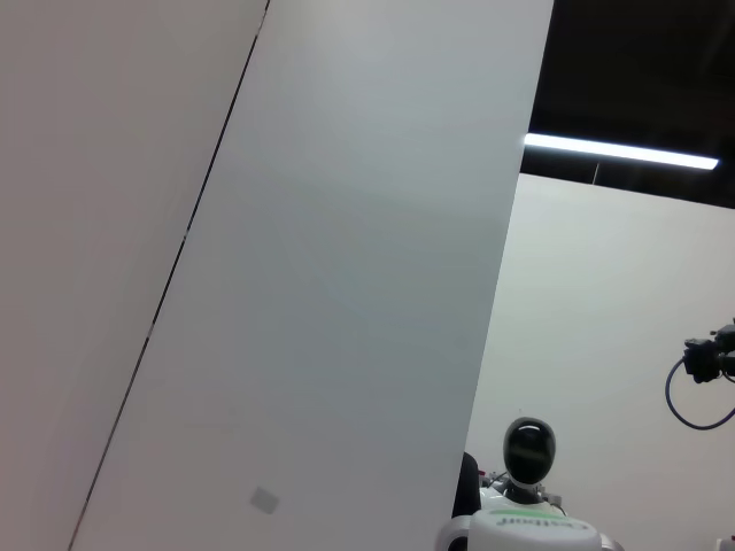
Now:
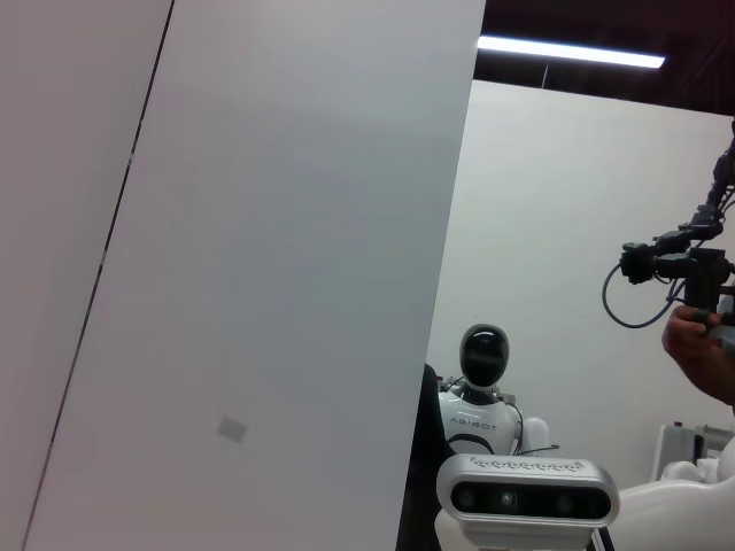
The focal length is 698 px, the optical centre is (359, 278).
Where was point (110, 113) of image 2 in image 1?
[172, 186]
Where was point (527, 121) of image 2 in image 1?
[577, 215]
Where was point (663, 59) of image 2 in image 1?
[716, 161]
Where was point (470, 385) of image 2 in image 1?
[513, 481]
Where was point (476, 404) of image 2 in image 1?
[519, 503]
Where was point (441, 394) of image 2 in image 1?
[483, 489]
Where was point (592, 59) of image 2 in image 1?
[643, 158]
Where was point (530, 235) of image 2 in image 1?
[578, 329]
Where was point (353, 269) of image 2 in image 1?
[394, 346]
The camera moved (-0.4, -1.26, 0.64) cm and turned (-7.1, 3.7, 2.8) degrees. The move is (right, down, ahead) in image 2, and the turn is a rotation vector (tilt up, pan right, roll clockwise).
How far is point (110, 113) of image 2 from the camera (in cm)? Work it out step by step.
Same point in image 1: (172, 186)
Lens distortion: small
With the camera's turn undone = (172, 186) rotated by (7.1, -3.7, -2.8) degrees = (111, 104)
Parallax in y = 104 - 113 = -9 px, too small to triangulate
Estimated depth ≈ 80.8 cm
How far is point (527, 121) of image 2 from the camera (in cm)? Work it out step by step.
Same point in image 1: (577, 215)
Lens distortion: small
With the camera's turn undone = (577, 215) rotated by (7.1, -3.7, -2.8) degrees = (527, 119)
Parallax in y = 119 - 121 = -2 px, too small to triangulate
Estimated depth ≈ 317.0 cm
